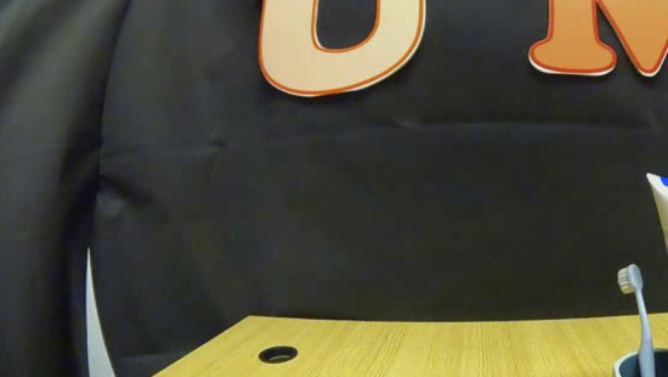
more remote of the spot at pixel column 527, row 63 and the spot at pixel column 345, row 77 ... spot at pixel column 345, row 77
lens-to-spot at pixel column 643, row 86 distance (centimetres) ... 40.8
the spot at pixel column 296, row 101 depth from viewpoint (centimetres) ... 58.7
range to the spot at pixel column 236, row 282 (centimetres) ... 65.9
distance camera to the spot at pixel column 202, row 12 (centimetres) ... 63.6
